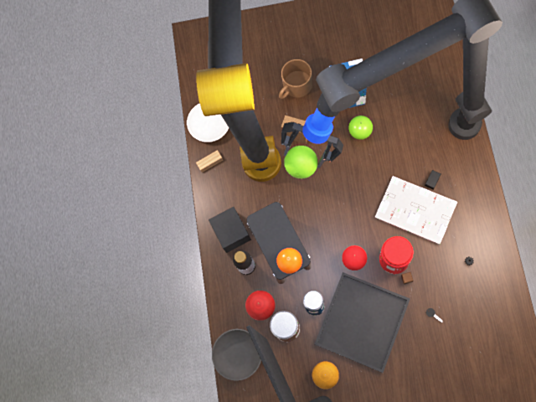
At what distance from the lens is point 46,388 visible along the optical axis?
2.729m

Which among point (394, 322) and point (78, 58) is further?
point (78, 58)

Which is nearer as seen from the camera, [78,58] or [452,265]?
[452,265]

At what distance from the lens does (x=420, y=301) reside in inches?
74.69

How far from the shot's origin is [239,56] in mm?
1318

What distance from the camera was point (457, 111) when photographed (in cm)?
199.9

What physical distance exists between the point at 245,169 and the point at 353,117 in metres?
0.374

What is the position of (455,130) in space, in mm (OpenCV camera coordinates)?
(541, -205, 1985)

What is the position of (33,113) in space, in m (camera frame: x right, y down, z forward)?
(-1.046, -0.391, 3.068)

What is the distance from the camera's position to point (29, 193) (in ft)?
9.729

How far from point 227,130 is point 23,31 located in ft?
5.344

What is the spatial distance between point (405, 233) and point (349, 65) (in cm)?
49.9

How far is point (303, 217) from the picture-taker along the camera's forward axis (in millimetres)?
1996

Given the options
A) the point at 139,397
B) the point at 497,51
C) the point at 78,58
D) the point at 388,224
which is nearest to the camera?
the point at 388,224

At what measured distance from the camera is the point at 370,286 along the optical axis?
191.5 centimetres

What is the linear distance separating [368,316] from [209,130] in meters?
0.732

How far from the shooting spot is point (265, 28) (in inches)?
85.66
